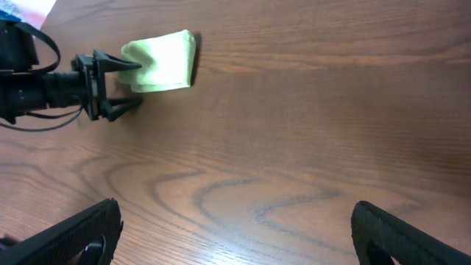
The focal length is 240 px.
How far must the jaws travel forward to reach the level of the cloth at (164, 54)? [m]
0.404 meters
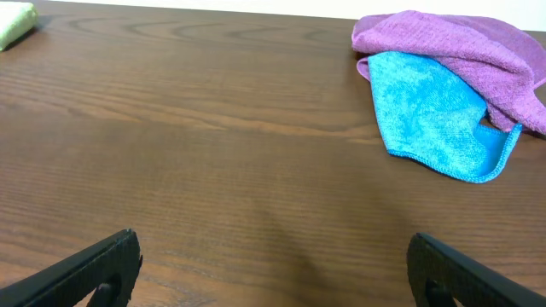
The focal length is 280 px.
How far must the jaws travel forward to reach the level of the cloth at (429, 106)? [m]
0.253 meters
